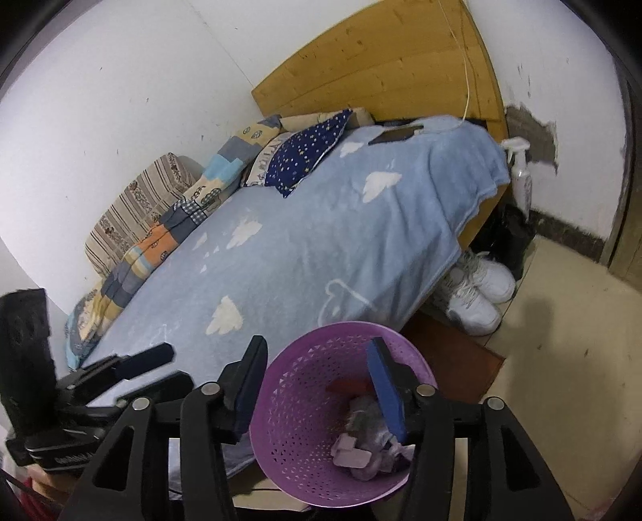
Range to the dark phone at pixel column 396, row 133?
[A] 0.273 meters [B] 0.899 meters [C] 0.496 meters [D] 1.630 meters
[C] 0.496 meters
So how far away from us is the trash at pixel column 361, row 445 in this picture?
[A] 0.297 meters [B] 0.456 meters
[A] 0.297 meters
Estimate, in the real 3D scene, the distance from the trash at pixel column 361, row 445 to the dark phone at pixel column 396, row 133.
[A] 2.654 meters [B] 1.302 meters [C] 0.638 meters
[C] 0.638 meters
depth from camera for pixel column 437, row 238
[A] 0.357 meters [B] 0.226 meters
[A] 0.357 meters
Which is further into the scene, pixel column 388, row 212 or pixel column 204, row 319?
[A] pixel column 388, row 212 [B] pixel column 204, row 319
[B] pixel column 204, row 319
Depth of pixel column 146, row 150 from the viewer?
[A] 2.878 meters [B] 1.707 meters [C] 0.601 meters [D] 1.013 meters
[D] 1.013 meters
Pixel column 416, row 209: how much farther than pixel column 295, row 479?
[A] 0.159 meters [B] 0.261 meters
[A] 0.159 meters
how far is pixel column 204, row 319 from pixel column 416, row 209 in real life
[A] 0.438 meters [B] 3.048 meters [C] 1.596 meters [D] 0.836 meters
[A] 0.438 meters
